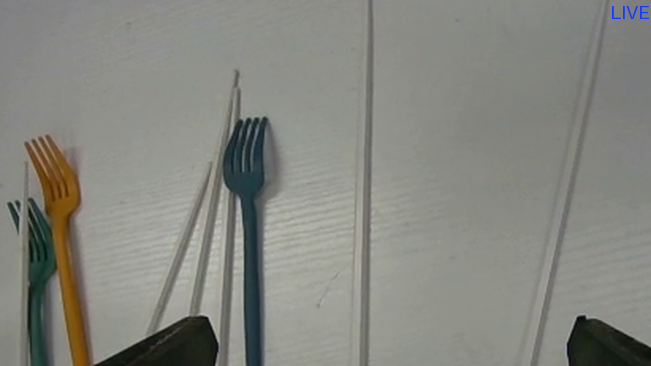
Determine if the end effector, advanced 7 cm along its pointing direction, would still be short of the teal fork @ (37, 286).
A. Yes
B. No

A

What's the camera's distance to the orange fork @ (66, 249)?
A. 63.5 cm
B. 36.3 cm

B

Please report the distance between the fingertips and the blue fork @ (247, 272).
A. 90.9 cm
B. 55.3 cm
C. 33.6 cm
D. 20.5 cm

D

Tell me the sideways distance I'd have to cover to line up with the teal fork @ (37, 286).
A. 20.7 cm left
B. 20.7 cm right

A

